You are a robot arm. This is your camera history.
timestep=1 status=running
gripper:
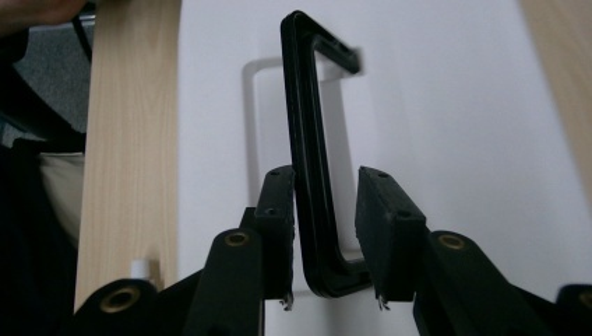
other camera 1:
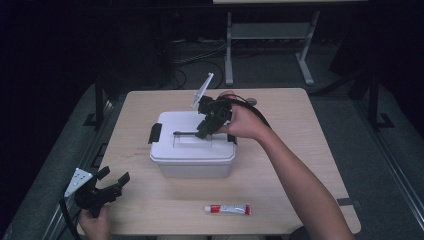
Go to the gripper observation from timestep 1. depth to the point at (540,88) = 11.4 inches.
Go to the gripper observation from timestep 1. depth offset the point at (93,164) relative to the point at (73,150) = -6.2 inches.
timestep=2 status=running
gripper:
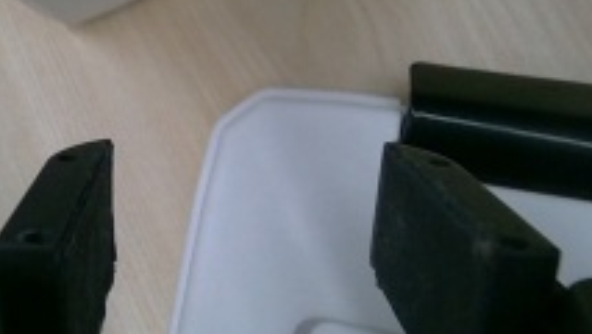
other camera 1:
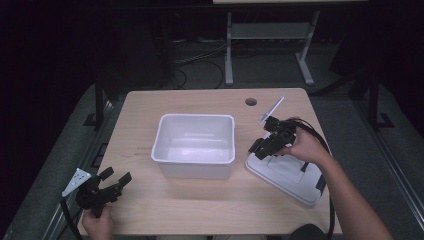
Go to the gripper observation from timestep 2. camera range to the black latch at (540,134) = 6.7 inches.
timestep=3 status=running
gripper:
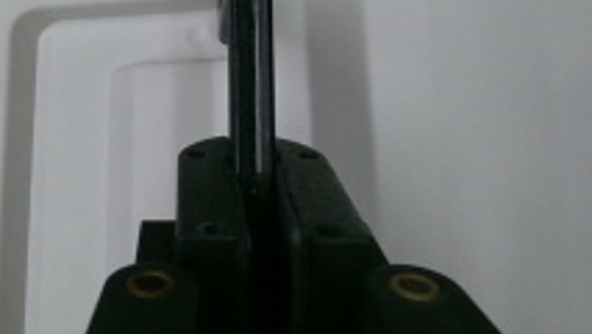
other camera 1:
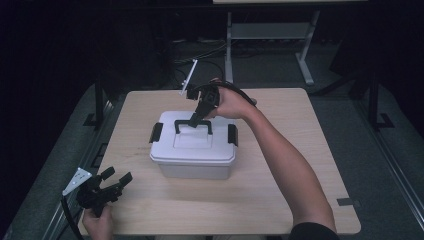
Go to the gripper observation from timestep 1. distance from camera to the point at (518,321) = 1.9 inches.
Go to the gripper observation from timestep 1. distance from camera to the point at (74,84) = 42.3 inches.
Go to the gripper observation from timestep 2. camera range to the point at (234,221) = 6.9 inches.
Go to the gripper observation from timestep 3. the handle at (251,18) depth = 3.5 inches.
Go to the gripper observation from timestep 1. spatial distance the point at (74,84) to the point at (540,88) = 51.5 inches.
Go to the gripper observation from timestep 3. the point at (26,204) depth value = 5.0 inches.
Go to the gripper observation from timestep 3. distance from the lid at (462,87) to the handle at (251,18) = 1.8 inches.
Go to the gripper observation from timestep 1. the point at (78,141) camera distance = 18.8 inches.
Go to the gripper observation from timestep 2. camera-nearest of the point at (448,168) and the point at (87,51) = The point at (448,168).
